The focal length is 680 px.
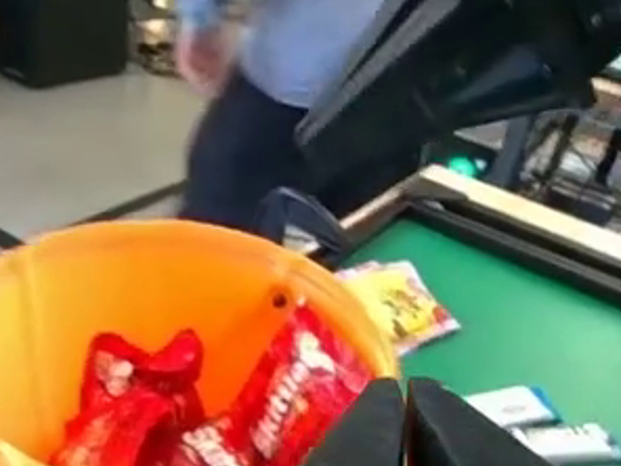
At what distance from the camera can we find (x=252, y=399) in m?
0.331

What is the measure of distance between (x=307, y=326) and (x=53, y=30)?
3345 mm

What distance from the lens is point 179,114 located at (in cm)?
339.7

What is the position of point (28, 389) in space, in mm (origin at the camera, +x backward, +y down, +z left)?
(-322, 74, 133)

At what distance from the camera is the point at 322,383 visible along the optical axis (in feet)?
0.988

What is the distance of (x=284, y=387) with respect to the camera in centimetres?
31.5

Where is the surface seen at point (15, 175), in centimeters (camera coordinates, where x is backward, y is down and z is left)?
(-255.8, -20.5, 107.1)

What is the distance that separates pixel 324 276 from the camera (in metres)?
0.327

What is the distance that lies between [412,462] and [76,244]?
0.869ft

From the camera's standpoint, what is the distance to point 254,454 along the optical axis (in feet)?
1.045

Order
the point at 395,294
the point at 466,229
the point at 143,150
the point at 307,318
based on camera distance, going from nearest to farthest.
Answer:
1. the point at 307,318
2. the point at 395,294
3. the point at 466,229
4. the point at 143,150

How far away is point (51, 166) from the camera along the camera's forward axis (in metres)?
2.679

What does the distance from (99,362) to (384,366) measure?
0.149 m

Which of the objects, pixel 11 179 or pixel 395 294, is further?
pixel 11 179

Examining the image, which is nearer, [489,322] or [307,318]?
[307,318]

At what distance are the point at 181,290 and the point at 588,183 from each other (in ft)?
8.787

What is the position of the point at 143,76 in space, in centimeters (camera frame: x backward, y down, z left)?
(-380.0, -83.3, 89.3)

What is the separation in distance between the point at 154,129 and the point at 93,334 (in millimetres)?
2952

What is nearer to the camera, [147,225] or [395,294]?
[147,225]

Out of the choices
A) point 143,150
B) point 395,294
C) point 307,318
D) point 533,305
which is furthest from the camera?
point 143,150

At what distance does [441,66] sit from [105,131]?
304.5 cm

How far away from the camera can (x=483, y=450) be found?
75 millimetres

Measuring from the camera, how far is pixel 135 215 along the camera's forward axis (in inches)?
96.31
